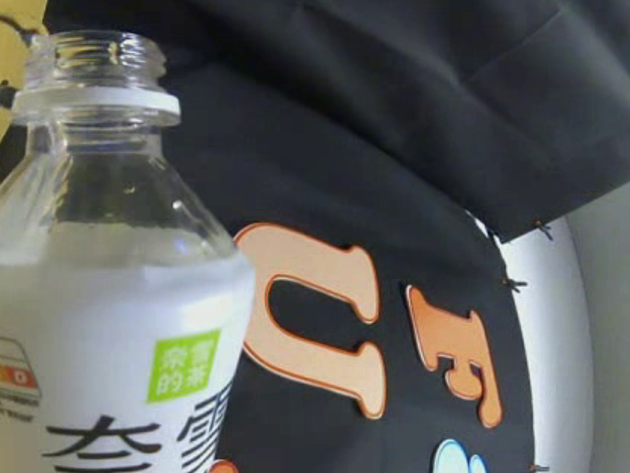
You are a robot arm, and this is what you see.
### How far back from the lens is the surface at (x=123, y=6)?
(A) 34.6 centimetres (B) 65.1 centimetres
B

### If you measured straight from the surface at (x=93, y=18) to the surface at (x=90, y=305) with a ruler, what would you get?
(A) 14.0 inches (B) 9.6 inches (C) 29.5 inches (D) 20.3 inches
C

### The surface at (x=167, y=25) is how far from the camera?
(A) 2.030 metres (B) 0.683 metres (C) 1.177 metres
B

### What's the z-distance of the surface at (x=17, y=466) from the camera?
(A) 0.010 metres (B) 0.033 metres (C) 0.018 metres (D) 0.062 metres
D

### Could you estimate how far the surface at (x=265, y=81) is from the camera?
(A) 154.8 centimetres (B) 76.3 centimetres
B

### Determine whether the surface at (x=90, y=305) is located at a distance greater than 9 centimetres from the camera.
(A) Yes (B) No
B

